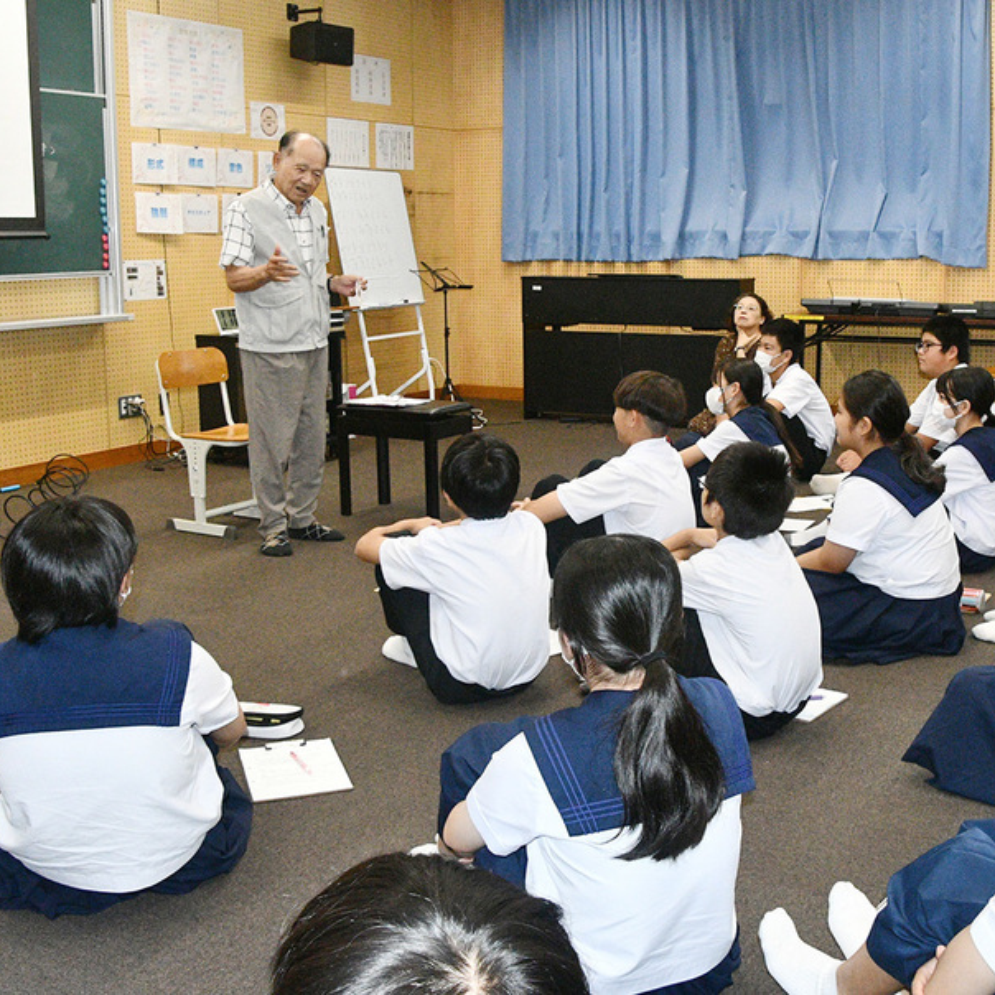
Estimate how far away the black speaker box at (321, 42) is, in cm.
746.1
